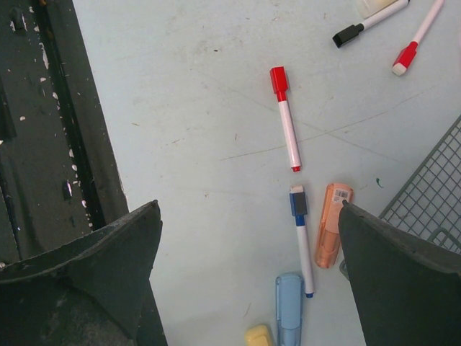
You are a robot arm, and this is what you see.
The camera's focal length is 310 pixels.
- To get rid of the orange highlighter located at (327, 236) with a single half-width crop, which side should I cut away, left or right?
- Right
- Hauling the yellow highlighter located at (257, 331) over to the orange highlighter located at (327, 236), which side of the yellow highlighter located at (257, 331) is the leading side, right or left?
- Right
